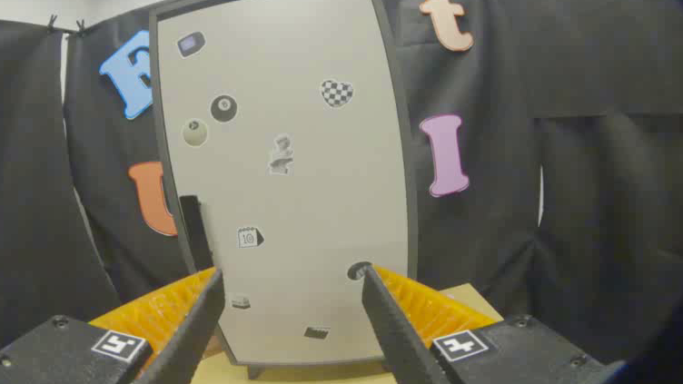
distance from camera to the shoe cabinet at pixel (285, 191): 0.431 meters
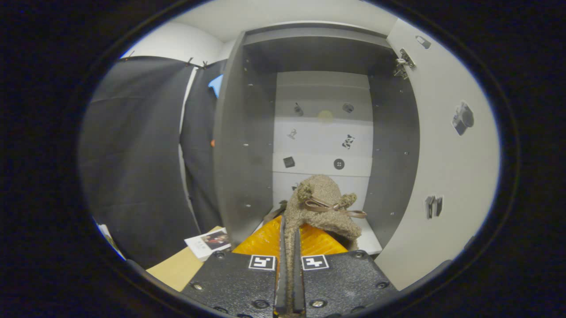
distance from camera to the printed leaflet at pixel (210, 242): 0.497 meters
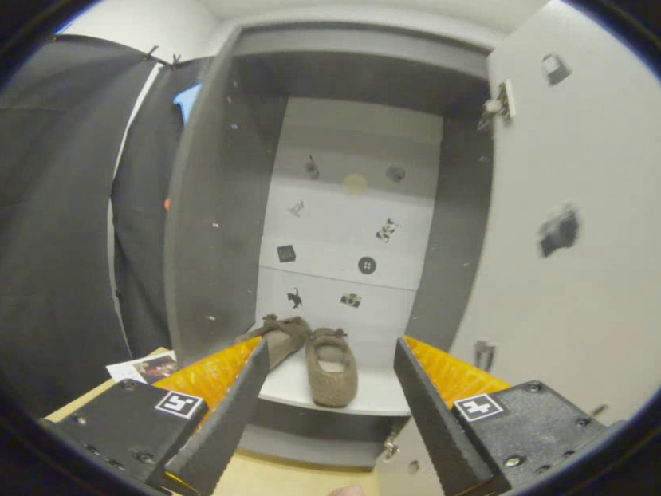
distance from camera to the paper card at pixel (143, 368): 0.510 meters
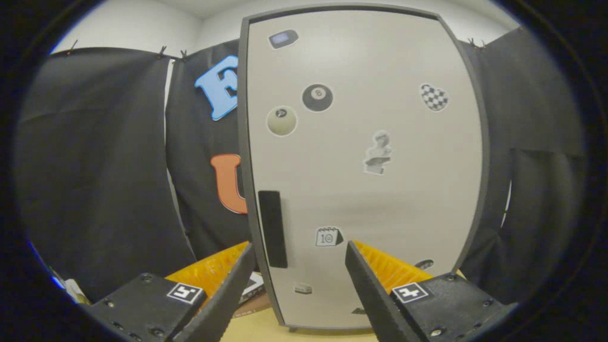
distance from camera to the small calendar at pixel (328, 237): 0.278 meters
